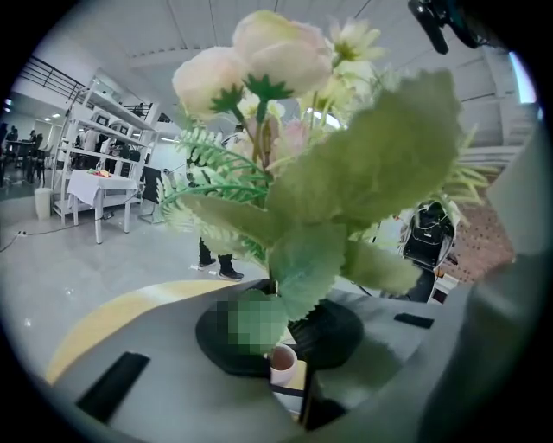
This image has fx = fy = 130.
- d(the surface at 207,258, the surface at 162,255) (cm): 61.3
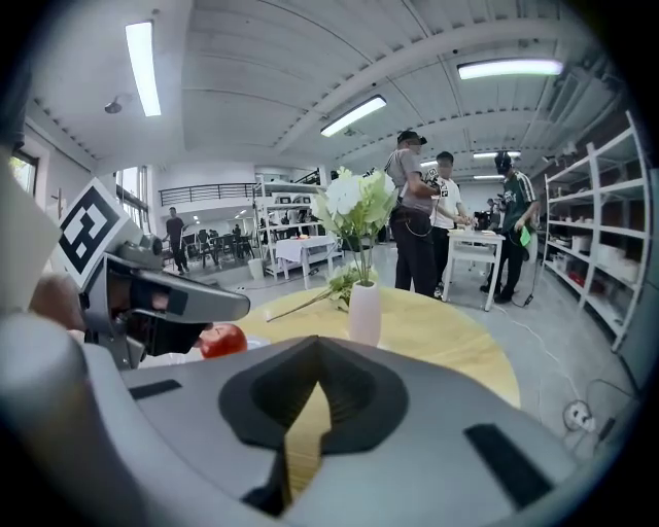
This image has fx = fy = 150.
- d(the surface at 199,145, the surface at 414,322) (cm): 405.4
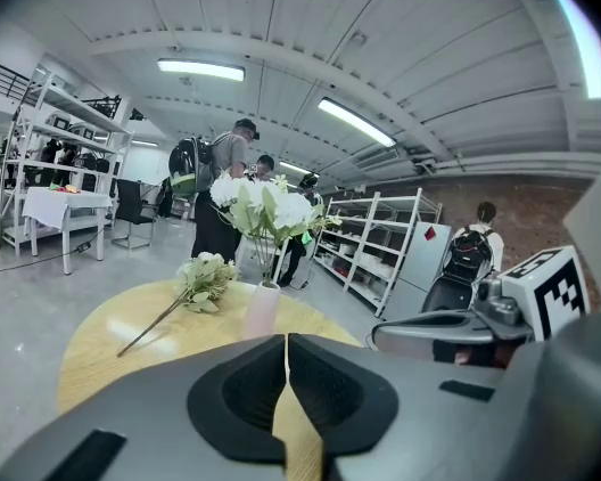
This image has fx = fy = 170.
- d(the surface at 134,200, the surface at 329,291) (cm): 341.0
